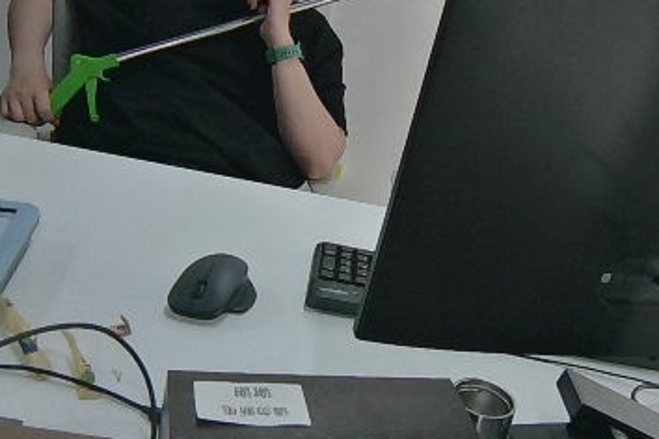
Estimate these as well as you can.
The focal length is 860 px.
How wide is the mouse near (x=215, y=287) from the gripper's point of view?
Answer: 78mm
